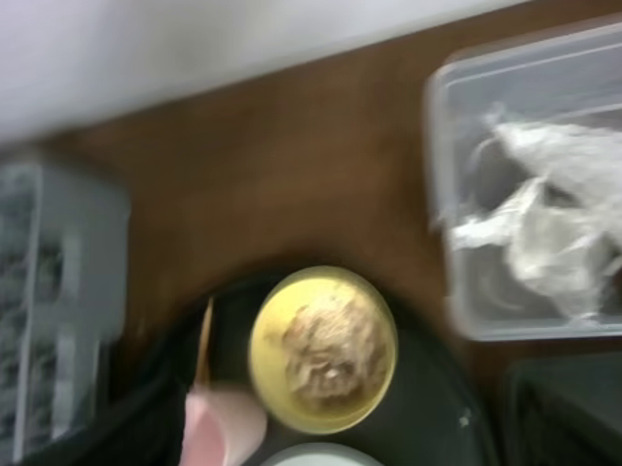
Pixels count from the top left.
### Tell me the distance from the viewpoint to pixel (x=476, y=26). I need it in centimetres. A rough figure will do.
41 centimetres.

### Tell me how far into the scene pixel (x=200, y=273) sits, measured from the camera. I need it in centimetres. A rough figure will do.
46 centimetres.

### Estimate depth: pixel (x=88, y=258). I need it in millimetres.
478 millimetres.

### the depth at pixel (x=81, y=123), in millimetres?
539 millimetres.

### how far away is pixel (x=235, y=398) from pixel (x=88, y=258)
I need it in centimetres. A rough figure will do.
22 centimetres.

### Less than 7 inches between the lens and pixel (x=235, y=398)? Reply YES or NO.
NO.

